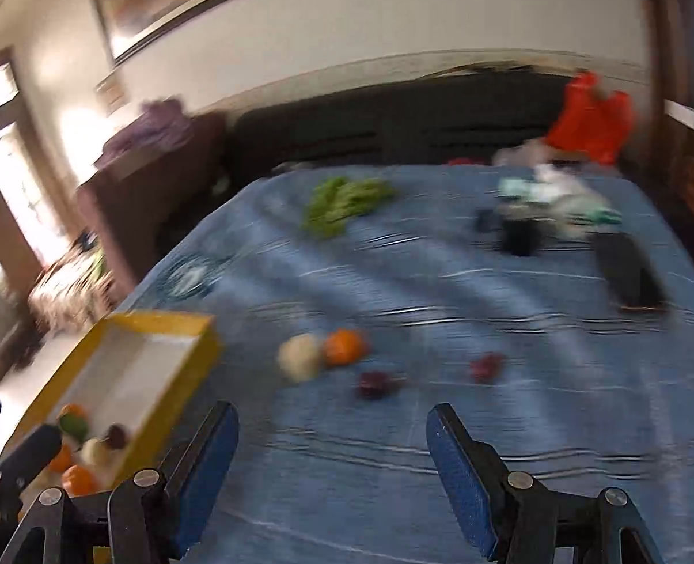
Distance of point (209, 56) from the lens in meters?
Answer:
1.63
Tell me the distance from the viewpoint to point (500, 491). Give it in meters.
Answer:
0.07
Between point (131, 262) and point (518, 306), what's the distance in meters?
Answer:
1.52
